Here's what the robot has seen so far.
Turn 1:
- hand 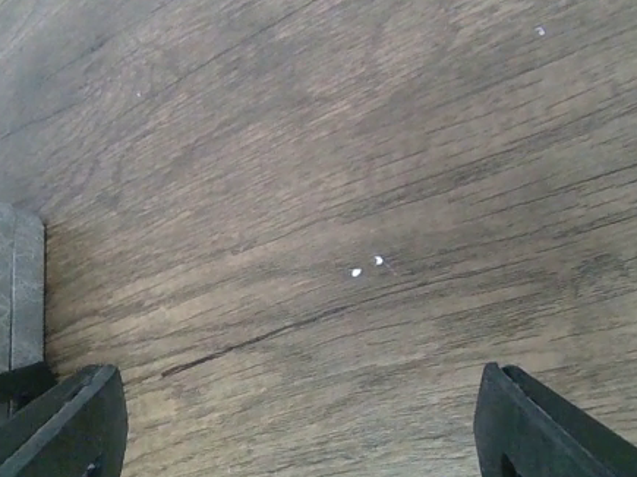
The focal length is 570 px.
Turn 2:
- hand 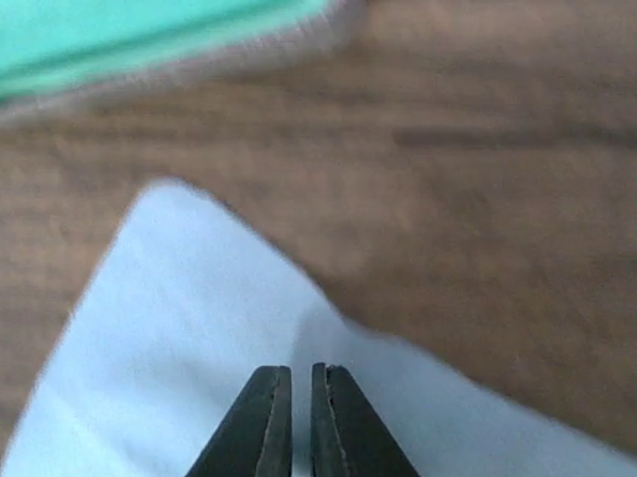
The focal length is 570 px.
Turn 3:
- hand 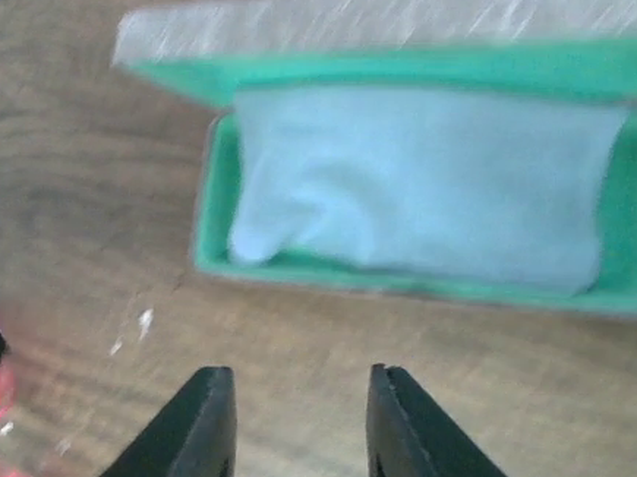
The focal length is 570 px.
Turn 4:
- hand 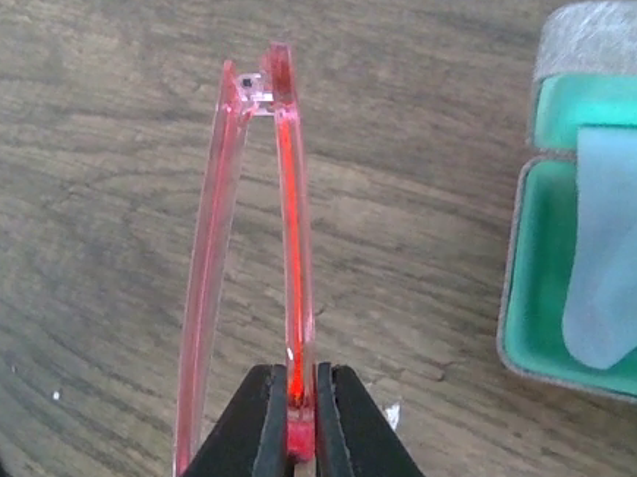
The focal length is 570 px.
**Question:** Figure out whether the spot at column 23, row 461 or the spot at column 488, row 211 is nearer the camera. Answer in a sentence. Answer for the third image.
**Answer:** Between the spot at column 23, row 461 and the spot at column 488, row 211, the nearer to the camera turns out to be the spot at column 488, row 211.

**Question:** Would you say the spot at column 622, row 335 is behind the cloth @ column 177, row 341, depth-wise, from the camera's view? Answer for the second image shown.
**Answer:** no

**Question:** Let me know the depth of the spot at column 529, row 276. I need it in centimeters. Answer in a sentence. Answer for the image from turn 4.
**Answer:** The spot at column 529, row 276 is at a depth of 17.0 centimeters.

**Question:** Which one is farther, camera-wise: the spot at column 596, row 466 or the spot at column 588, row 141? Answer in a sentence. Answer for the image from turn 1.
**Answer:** When the spot at column 596, row 466 and the spot at column 588, row 141 are compared by camera distance, the farther is the spot at column 588, row 141.

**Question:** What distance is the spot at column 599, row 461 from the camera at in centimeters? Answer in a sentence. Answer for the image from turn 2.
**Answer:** From where the picture was taken, the spot at column 599, row 461 is about 9.0 centimeters away.

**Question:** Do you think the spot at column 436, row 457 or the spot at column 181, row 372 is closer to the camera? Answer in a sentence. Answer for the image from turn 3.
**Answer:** Of the spot at column 181, row 372 and the spot at column 436, row 457, the one nearer the lens is the spot at column 436, row 457.

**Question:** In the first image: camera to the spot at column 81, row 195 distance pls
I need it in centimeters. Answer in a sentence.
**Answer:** The photo places the spot at column 81, row 195 at a depth of 24.4 centimeters.

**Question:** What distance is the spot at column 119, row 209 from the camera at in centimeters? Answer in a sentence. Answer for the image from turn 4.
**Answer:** From where the picture was taken, the spot at column 119, row 209 is about 23.3 centimeters away.

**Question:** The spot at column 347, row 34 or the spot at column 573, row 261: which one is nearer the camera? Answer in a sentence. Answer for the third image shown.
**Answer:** In the comparison between the spot at column 347, row 34 and the spot at column 573, row 261, the closer to the camera is the spot at column 347, row 34.

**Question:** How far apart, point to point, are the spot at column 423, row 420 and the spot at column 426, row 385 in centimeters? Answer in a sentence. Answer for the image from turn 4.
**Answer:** The straight-line distance between the spot at column 423, row 420 and the spot at column 426, row 385 is 1.1 centimeters.

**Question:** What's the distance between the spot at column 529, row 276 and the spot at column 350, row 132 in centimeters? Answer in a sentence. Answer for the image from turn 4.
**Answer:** The 3D distance between the spot at column 529, row 276 and the spot at column 350, row 132 comes to 8.4 centimeters.

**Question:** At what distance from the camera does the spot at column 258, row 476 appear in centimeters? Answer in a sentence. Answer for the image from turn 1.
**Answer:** Measured from the camera, the spot at column 258, row 476 is 18.2 centimeters away.

